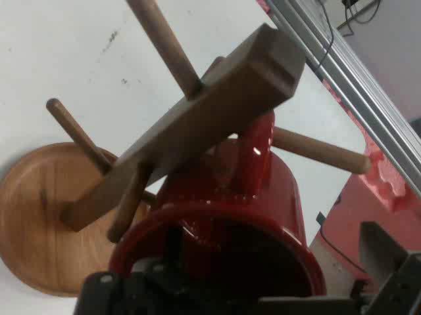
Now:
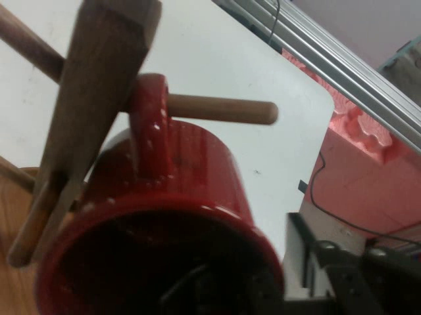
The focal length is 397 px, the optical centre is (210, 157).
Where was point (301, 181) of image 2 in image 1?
[320, 213]
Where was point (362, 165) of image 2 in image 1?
[370, 208]
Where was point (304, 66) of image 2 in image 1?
[340, 100]
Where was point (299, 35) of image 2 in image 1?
[344, 72]
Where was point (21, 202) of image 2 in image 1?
[71, 173]
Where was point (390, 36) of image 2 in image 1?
out of view
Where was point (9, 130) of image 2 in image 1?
[71, 104]
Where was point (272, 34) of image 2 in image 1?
[319, 66]
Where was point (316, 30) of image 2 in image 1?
[361, 71]
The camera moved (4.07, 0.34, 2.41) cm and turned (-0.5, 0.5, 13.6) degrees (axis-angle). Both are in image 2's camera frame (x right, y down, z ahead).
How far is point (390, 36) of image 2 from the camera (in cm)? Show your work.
Same point in image 1: out of view, so can't triangulate
Depth ≈ 93.3 cm
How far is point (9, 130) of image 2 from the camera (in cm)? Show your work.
Same point in image 1: (71, 104)
Lens distortion: small
With the camera's turn undone = (71, 104) rotated by (0.5, -0.5, -13.6) degrees = (58, 135)
Disparity in x = 58 - 9 = 49 px
Pixels from centre = 58 - 210 = -152 px
Depth = (focal length · move right - pixels from centre · move ahead) / disparity = (397 · 4.07 - (-152) · 2.41) / 49 = (1615.79 - (-366.32)) / 49 = 1982.11 / 49 = 40.5 cm
